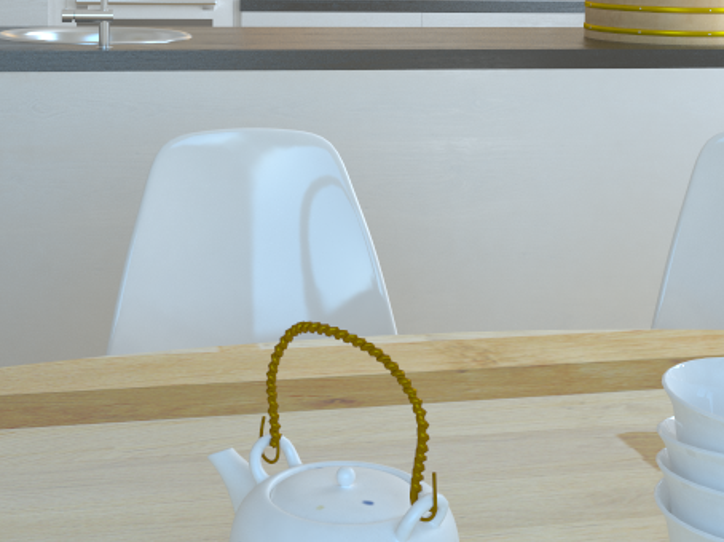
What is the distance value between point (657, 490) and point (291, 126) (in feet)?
5.86

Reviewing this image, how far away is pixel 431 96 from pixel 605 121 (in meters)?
0.37

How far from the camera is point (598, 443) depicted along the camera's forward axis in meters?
1.32

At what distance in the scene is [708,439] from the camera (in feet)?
3.07

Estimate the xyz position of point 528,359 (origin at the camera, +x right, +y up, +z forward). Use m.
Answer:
(0.18, -0.09, 1.55)

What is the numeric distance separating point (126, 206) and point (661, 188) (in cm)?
109

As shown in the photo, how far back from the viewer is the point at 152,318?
1.94 m

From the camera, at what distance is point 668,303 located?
2.10 m

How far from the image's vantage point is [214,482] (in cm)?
121

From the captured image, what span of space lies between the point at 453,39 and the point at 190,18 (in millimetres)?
1615

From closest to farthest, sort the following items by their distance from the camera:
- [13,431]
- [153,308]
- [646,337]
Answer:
[13,431]
[646,337]
[153,308]

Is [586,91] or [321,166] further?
[586,91]

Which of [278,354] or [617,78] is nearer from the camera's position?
[278,354]

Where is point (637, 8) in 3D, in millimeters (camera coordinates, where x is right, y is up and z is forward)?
(587, 555, 2966)

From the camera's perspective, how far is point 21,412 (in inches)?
53.5

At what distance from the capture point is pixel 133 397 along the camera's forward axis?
1.41 m

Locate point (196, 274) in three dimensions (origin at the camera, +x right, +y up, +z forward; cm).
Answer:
(-23, 0, 197)

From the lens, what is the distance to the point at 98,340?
2.71 meters

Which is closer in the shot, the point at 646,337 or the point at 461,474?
the point at 461,474

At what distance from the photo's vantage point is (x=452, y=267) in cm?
285

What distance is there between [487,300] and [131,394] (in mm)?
1545

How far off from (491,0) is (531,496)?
141 inches

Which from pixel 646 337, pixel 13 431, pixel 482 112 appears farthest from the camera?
pixel 482 112
